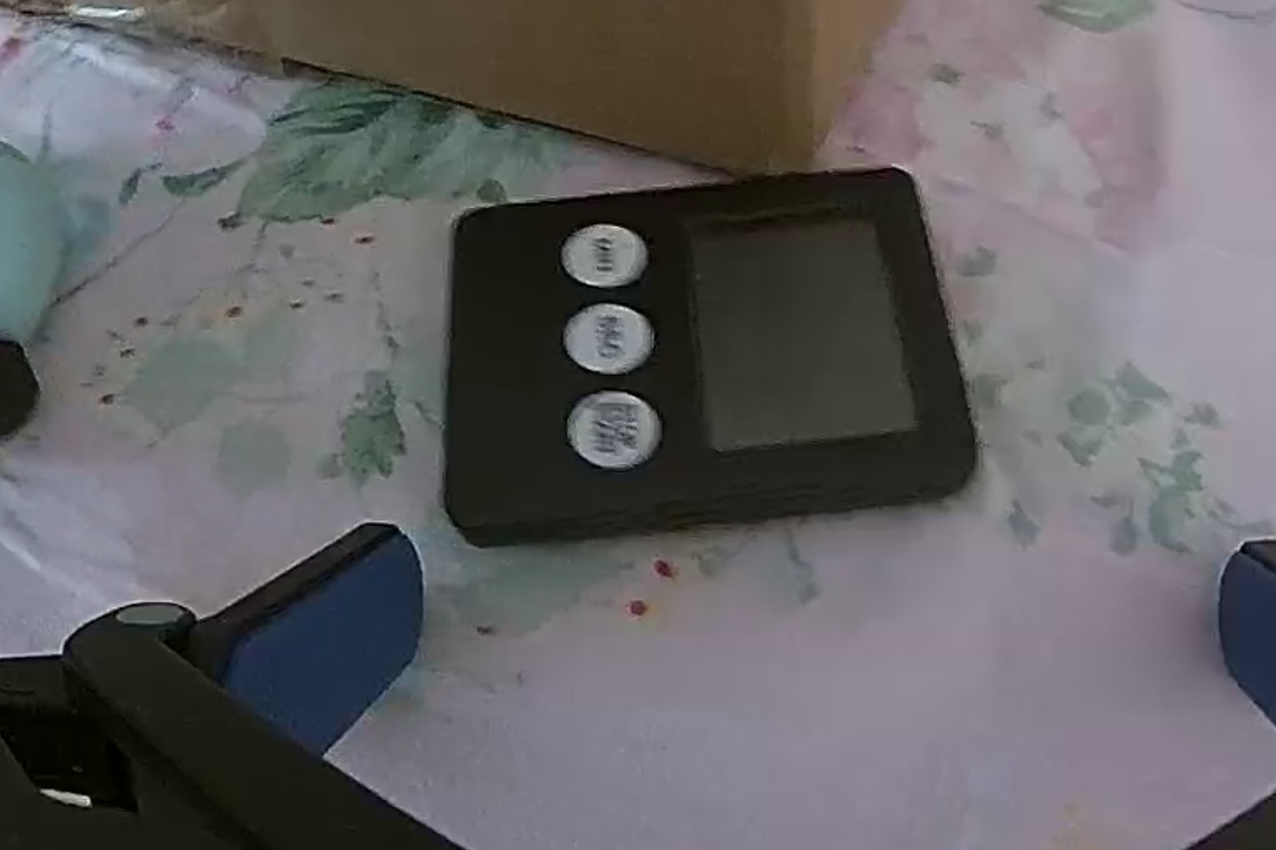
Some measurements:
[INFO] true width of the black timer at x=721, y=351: 67 millimetres
